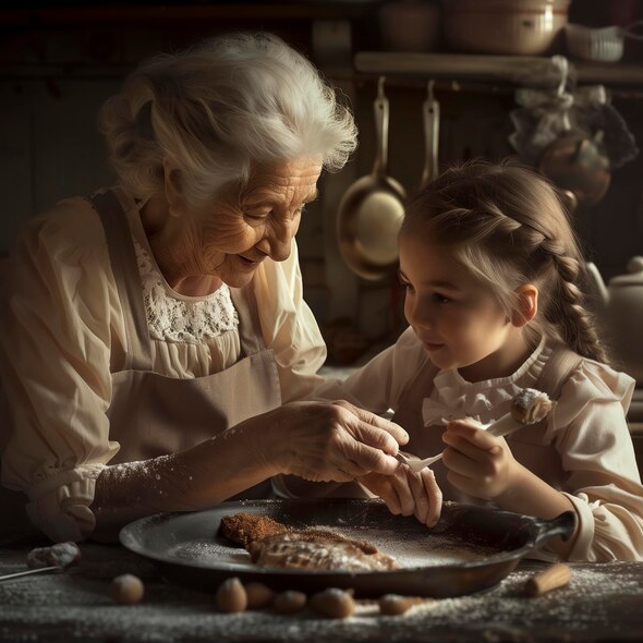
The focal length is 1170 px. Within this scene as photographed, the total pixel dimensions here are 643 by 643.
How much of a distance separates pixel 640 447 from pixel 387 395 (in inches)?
37.4

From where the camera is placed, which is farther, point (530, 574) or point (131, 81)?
point (131, 81)

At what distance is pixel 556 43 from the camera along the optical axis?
130 inches

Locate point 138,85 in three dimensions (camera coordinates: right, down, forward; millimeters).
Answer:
(-281, -364, 1801)

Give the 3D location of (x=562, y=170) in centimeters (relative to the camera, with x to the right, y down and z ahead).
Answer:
(68, -42, 327)

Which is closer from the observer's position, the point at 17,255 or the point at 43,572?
the point at 43,572

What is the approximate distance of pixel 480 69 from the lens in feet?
10.6

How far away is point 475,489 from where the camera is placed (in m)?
1.52

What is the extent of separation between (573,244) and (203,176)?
24.3 inches

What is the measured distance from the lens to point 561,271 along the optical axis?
1873 mm

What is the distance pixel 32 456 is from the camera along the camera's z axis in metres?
1.69

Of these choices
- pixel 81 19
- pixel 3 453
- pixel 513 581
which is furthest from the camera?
pixel 81 19

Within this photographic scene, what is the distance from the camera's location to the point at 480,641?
1118 mm

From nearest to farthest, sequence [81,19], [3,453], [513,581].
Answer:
1. [513,581]
2. [3,453]
3. [81,19]

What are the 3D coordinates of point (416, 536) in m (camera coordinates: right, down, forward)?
(0.12, 0.28, 1.53)

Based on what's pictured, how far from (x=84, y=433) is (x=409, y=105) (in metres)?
2.04

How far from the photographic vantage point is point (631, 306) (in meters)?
2.82

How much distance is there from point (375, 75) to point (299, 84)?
1.55 metres

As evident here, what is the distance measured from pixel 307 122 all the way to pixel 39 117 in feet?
6.15

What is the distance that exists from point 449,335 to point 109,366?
524 mm

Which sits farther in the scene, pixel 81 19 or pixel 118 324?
pixel 81 19

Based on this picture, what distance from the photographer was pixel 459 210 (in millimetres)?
1819

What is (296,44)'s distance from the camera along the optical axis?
3385 mm
